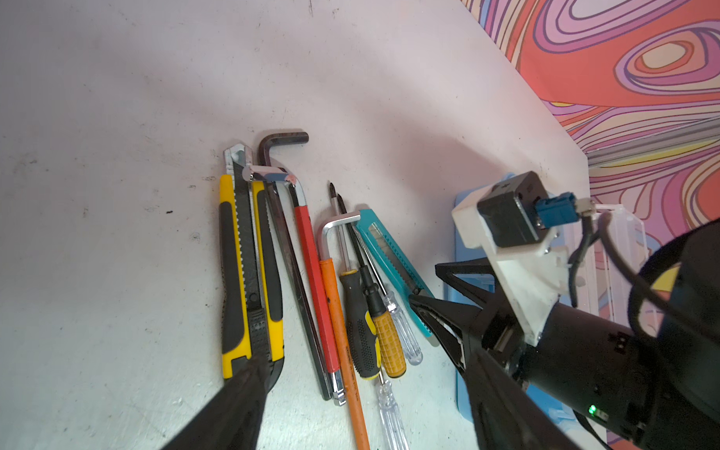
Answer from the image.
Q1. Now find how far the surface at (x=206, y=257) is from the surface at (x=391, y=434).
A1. roughly 20.9 centimetres

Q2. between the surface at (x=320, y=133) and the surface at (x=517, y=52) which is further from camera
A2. the surface at (x=517, y=52)

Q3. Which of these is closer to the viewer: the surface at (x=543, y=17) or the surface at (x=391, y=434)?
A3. the surface at (x=391, y=434)

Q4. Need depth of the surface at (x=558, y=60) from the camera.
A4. roughly 51.2 centimetres

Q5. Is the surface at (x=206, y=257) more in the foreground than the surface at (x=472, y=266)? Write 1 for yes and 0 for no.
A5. 1

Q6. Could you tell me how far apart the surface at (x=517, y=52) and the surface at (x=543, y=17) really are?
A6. roughly 6.8 centimetres

